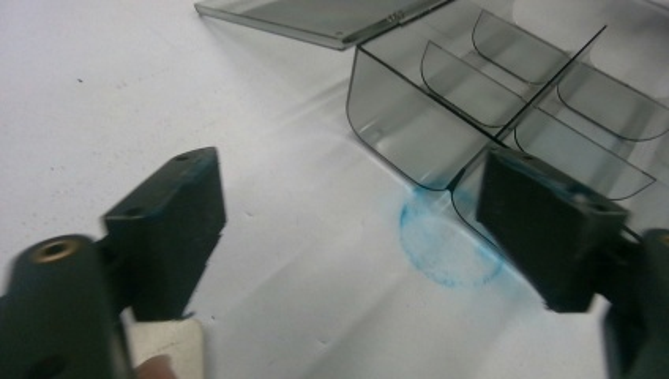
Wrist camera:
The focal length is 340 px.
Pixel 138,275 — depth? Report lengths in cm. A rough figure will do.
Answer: I'd say 6 cm.
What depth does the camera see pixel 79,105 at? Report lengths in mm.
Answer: I'd say 157 mm.
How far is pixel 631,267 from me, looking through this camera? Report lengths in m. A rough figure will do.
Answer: 0.06 m from the camera.
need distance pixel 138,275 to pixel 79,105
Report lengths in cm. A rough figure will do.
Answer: The distance is about 14 cm.
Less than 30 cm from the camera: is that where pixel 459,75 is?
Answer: yep
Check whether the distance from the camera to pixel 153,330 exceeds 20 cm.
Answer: nope
